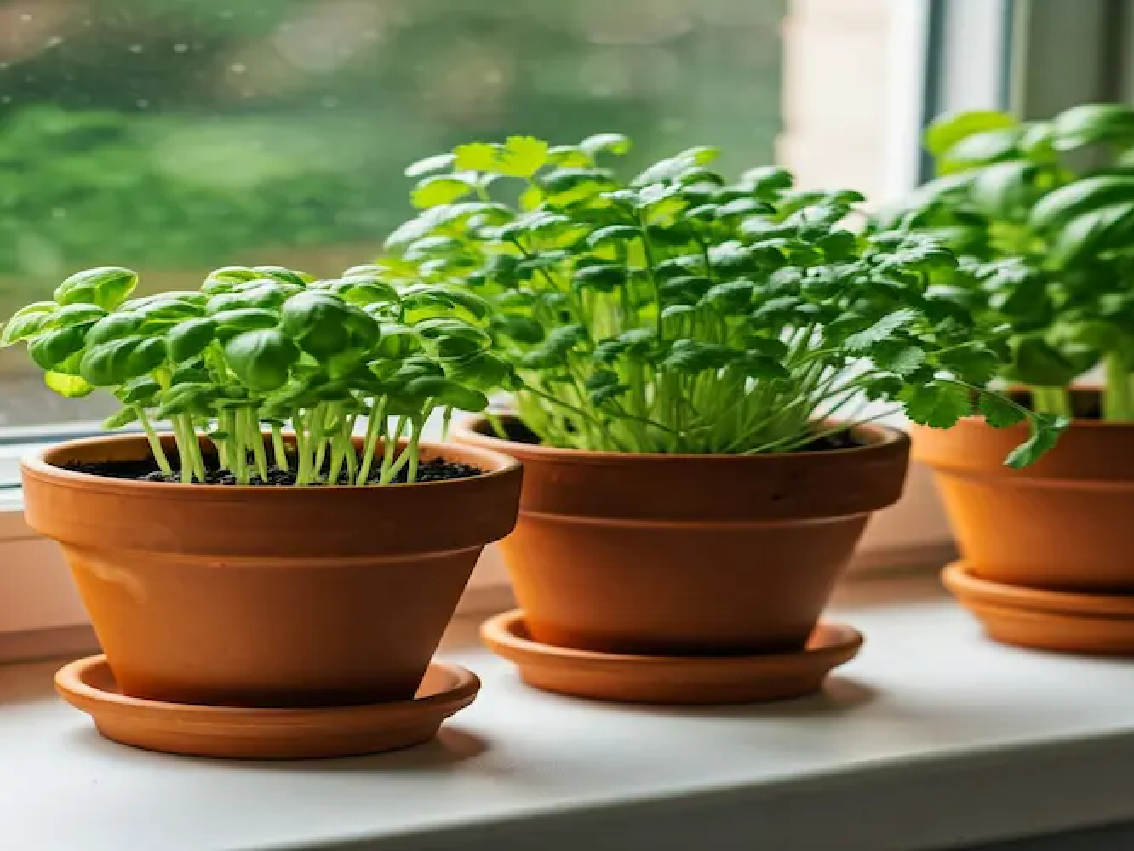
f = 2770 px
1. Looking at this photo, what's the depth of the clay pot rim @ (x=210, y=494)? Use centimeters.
Around 86.5 centimeters
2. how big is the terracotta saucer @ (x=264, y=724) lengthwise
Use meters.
Around 0.134 meters
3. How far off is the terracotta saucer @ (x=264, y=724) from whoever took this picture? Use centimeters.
Around 88.4 centimeters
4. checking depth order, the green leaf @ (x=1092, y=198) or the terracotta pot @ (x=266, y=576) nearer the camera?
The terracotta pot
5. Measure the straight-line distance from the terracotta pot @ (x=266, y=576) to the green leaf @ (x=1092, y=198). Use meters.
Around 0.363 meters
